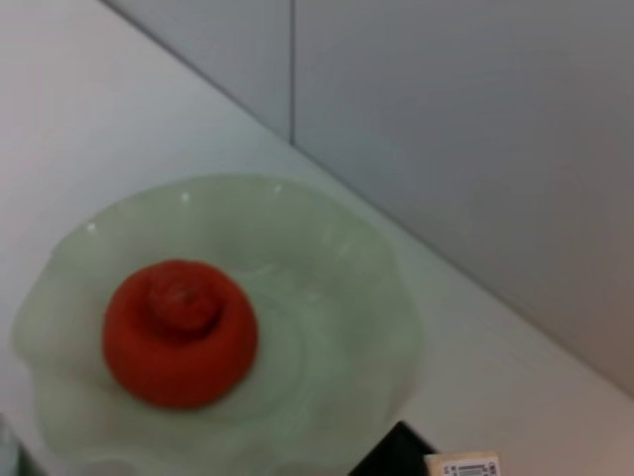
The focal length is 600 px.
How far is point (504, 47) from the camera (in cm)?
30.4
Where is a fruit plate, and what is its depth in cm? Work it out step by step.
Position in the image: (324, 387)
Edge pixels: (14, 325), (420, 325)
Size in pixels = 420 − 14 = 406 px
Real size ≈ 23.9 cm
Depth = focal length × real size ÷ size in pixels = 600 × 23.9 ÷ 406 = 35.3 cm
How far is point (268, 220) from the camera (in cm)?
40.5
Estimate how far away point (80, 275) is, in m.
0.358
